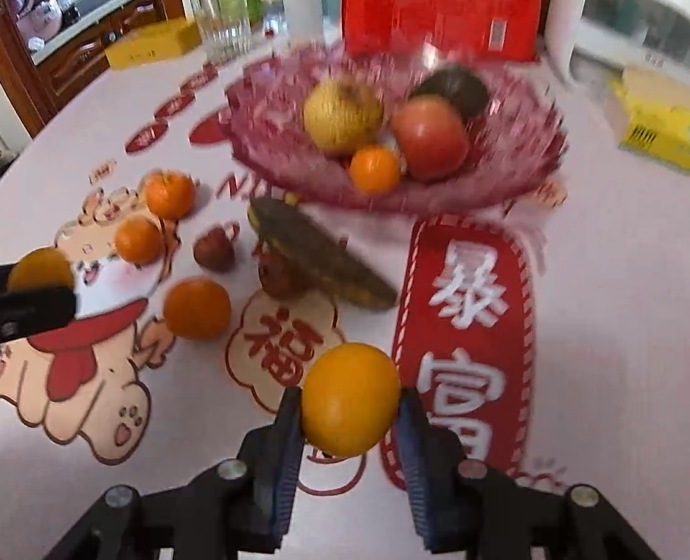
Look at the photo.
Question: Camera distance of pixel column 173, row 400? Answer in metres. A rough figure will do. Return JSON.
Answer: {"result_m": 0.22}

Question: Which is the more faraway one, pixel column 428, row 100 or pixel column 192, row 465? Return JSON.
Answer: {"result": "pixel column 428, row 100"}

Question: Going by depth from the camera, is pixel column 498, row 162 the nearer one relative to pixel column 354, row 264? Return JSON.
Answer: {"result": false}

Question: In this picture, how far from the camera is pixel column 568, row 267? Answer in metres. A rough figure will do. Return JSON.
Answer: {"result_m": 0.26}

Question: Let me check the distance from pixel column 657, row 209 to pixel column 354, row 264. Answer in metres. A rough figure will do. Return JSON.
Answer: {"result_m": 0.34}

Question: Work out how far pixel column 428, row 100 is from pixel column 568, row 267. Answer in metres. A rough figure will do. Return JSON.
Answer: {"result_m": 0.17}

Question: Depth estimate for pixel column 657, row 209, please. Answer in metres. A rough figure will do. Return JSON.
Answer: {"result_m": 0.30}

